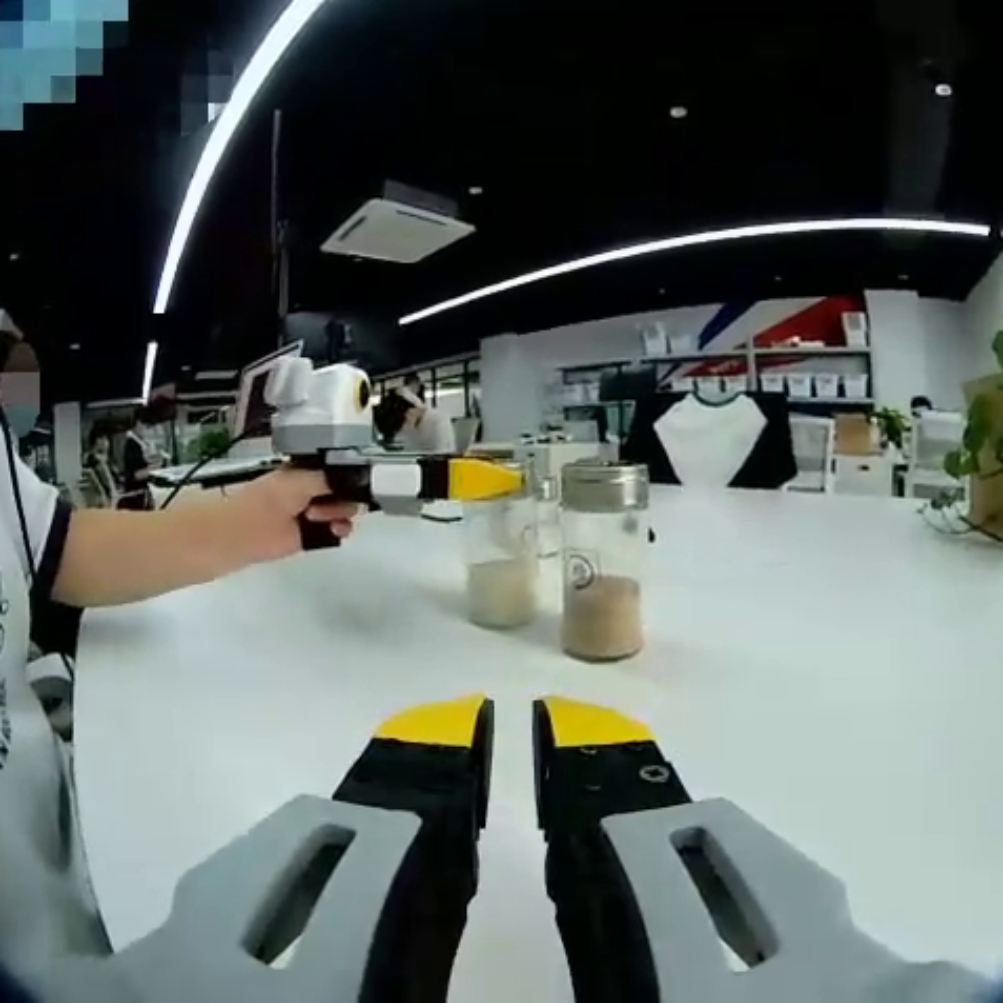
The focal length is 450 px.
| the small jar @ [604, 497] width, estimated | 2 in |
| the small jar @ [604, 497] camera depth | 10 in |
